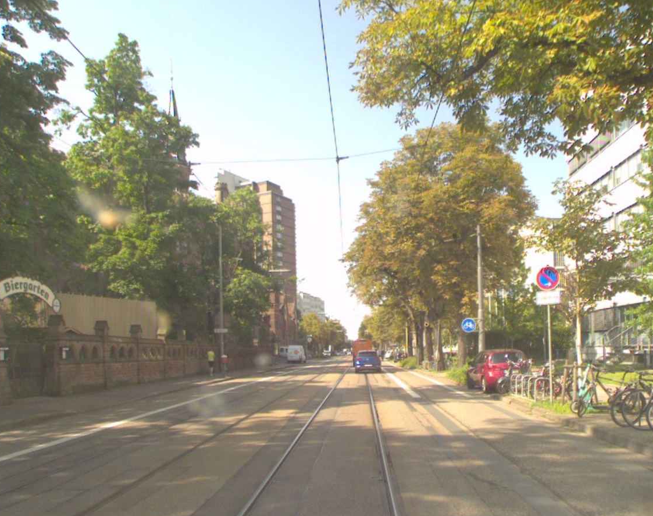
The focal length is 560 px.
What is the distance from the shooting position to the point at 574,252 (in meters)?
13.5

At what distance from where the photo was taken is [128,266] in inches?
1389

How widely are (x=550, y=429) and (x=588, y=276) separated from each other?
469cm

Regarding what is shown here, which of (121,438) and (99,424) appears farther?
(99,424)

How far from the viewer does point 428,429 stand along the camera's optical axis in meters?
10.2

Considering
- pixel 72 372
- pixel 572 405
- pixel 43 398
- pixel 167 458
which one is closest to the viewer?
pixel 167 458

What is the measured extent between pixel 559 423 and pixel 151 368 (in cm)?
2245

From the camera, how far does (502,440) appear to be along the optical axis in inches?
347

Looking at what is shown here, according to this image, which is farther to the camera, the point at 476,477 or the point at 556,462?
the point at 556,462

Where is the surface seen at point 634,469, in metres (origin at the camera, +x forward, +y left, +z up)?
(6.61, -3.90, -2.62)

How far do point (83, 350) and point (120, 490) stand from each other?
1795cm

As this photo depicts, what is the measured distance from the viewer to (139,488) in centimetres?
618

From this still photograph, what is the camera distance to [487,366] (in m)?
19.0

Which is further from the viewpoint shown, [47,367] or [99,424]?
[47,367]

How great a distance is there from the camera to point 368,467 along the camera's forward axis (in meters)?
6.86

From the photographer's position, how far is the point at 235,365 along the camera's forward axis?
47613 mm

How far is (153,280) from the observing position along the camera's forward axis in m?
35.4

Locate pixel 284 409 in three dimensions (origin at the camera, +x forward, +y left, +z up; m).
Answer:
(14.27, 1.09, -3.88)

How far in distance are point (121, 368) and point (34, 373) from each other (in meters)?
5.59

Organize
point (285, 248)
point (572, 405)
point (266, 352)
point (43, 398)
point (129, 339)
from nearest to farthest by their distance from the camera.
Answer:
point (572, 405) → point (43, 398) → point (129, 339) → point (285, 248) → point (266, 352)

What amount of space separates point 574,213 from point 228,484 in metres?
10.7

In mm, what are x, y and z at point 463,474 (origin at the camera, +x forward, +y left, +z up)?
(6277, -1616, -2522)

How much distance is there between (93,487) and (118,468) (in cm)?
113
